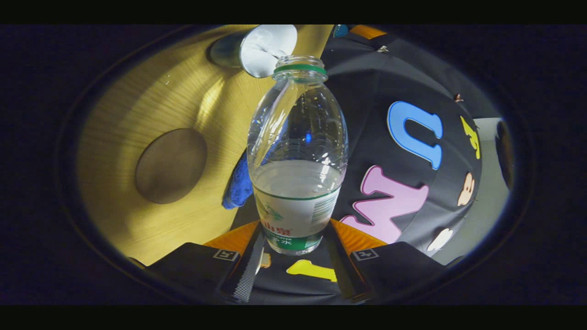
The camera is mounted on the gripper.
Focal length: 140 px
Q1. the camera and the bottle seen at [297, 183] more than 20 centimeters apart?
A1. nope

